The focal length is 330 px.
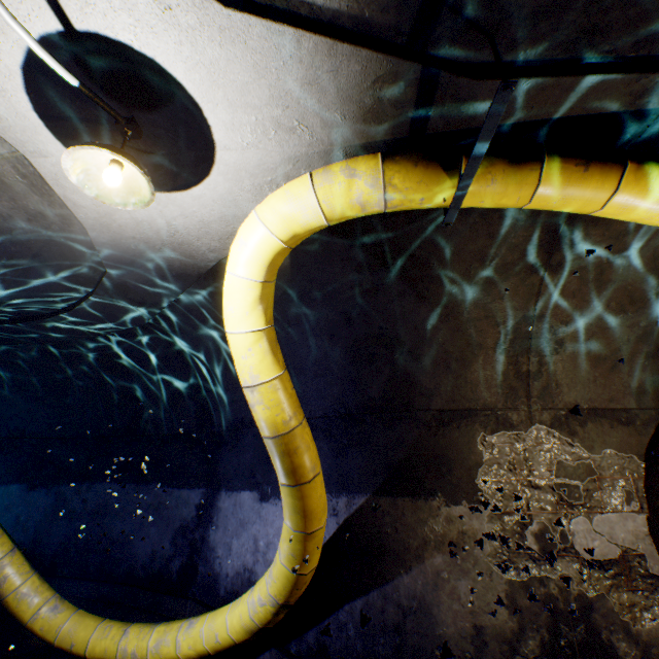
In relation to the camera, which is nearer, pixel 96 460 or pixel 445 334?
pixel 445 334

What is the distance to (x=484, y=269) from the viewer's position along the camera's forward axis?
339cm

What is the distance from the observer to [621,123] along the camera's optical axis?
86.6 inches

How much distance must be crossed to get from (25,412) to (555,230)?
10.2 m

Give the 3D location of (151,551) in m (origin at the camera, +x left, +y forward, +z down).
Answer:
(3.18, 5.89, 3.97)

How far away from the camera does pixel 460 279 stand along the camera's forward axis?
345 cm

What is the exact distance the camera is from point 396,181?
91.0 inches

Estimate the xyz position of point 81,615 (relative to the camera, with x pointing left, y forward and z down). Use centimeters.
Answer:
(344, 457, 397)

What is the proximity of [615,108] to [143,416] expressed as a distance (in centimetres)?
803

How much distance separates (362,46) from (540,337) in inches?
129

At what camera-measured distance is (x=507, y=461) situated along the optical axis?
3.57 metres

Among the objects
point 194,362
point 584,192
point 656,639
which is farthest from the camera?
point 194,362

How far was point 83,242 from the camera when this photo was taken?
3496 millimetres

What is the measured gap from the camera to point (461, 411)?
3.72 meters

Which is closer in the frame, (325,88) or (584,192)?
(325,88)

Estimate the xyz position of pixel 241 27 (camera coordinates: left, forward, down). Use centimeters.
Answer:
(46, 173, -158)

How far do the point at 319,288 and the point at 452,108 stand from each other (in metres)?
2.11

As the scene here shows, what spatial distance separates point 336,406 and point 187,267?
242cm

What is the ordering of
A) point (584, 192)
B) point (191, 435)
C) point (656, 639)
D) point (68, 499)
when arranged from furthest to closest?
point (68, 499), point (191, 435), point (656, 639), point (584, 192)

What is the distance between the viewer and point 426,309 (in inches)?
142

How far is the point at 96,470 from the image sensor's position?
6.91 m

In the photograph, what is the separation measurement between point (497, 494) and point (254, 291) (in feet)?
10.6

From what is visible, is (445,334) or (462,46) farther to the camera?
(445,334)
